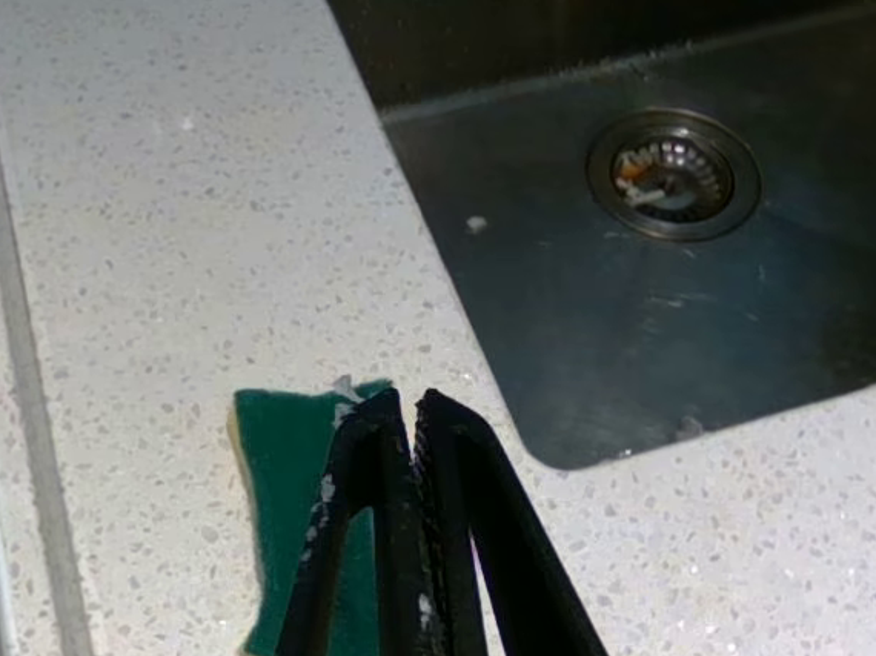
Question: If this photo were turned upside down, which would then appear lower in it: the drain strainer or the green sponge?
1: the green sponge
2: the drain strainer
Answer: 2

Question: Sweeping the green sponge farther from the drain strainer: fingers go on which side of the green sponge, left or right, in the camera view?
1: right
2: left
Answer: 1

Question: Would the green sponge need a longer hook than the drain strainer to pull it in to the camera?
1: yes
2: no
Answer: 2

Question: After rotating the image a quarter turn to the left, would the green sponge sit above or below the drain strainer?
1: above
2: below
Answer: 2

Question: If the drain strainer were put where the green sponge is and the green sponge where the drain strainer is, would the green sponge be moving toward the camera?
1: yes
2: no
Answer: 2

